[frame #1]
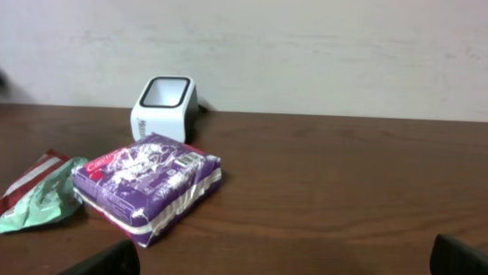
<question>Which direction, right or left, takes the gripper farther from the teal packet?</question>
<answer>right</answer>
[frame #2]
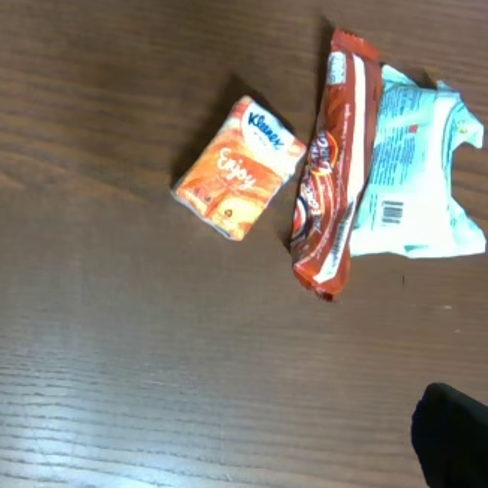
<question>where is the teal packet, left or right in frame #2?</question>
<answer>right</answer>
